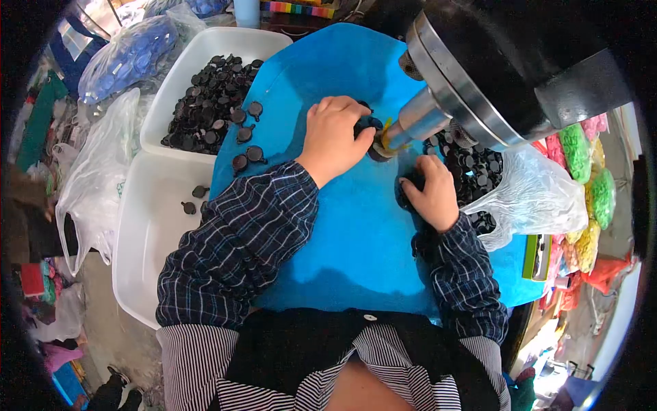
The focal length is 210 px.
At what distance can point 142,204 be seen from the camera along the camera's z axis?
1.095ft

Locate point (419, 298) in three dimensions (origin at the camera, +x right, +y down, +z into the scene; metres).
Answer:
(0.159, 0.154, 0.311)

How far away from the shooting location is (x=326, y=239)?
0.301 meters

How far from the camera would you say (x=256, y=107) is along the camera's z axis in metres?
0.305

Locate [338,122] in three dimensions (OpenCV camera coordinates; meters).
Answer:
(0.014, -0.107, 0.246)

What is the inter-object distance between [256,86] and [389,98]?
240 millimetres

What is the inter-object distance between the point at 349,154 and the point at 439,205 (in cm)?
15.0

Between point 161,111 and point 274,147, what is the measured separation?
0.285 m

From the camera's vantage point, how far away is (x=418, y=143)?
368 mm

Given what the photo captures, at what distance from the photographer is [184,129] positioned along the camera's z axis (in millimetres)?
331

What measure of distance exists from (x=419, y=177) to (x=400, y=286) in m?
0.179

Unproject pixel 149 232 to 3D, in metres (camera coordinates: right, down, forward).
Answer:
(-0.391, 0.054, 0.336)

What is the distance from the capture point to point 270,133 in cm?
31.0

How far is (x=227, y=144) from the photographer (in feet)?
0.977

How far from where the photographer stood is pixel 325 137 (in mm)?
250

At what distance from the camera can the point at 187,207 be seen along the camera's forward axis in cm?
35.2
